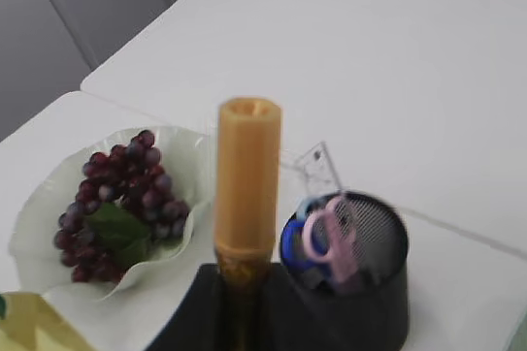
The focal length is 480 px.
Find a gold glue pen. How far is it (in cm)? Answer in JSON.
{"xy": [248, 123], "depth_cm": 8.8}
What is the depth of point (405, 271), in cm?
29.9
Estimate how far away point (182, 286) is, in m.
0.448
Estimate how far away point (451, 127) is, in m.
0.490
